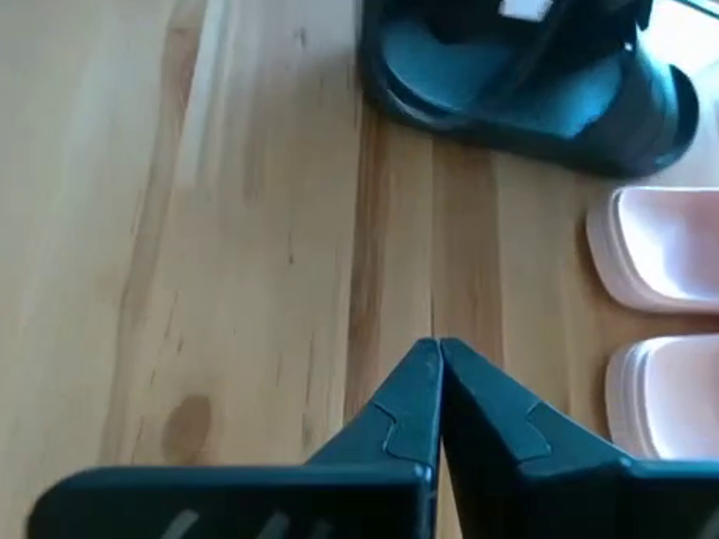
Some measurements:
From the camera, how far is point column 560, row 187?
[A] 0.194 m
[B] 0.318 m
[B] 0.318 m
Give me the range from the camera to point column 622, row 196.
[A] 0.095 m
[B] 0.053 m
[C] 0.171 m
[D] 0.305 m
[D] 0.305 m
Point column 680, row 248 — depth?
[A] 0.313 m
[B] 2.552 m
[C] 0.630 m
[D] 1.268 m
[A] 0.313 m
